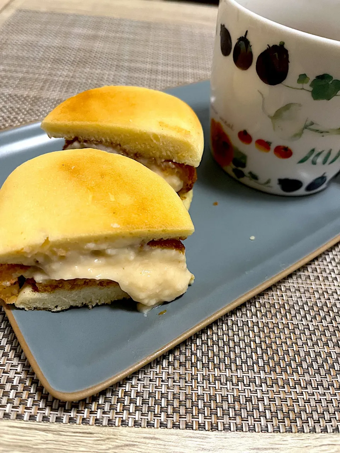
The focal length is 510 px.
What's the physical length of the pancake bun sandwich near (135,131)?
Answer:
8.8 centimeters
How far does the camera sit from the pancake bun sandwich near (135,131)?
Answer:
28.7 centimeters
